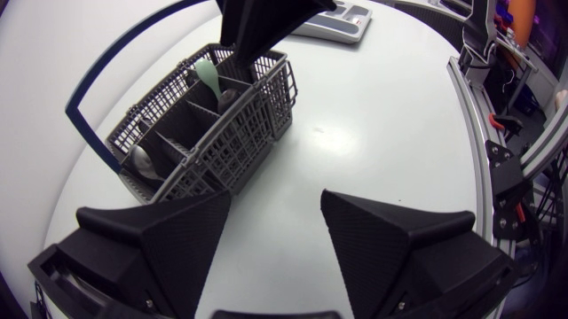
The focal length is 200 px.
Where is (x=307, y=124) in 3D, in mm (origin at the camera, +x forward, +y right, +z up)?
(307, 49, 31)

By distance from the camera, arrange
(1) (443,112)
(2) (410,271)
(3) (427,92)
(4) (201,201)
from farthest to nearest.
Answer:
(3) (427,92) → (1) (443,112) → (4) (201,201) → (2) (410,271)

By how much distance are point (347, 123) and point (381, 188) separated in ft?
0.37

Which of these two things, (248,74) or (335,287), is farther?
(248,74)

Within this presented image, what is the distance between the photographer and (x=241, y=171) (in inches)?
9.38

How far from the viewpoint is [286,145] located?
0.29 m

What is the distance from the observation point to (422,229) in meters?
0.04

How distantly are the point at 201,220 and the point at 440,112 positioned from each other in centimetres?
40.7

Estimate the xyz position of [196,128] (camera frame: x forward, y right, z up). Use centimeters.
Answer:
(23.8, -9.9, 2.0)

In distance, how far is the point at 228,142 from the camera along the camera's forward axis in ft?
0.64

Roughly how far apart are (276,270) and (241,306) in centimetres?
6.3

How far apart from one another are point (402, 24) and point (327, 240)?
2.349 feet

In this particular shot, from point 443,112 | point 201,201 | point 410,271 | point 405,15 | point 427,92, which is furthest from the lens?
point 405,15

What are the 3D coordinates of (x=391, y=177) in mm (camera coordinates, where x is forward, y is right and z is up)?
(236, 156, -45)

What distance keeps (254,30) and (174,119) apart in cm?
14.4

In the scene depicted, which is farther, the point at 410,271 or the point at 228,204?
the point at 228,204

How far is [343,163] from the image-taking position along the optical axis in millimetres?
261

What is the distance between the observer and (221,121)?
173 mm

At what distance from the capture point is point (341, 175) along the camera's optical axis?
9.90 inches

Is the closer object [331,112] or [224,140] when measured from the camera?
[224,140]

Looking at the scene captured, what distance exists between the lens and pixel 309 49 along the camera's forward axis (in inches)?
17.21

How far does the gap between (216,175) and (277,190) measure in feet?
0.29

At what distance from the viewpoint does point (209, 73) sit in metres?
0.22
